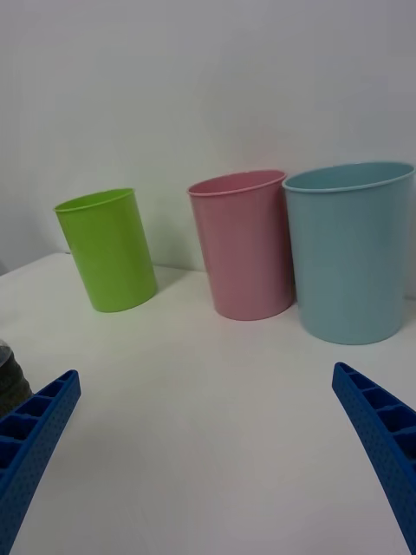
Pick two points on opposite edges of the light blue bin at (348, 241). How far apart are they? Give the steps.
Actual span ≈ 26.7 cm
Opposite edges: (347, 164), (369, 342)
Span in pixels = sqrt((369 - 347)^2 + (342 - 164)^2) = 179 px
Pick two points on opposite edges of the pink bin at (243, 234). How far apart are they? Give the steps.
Actual span ≈ 26.9 cm
Opposite edges: (235, 173), (256, 319)
Span in pixels = sqrt((256 - 235)^2 + (319 - 173)^2) = 148 px
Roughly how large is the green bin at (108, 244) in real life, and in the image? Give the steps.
Actual span ≈ 26.4 cm
Opposite edges: (92, 194), (121, 310)
Span in pixels = sqrt((121 - 92)^2 + (310 - 194)^2) = 120 px
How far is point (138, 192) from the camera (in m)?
0.830
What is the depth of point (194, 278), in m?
0.789
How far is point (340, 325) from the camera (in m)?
0.476
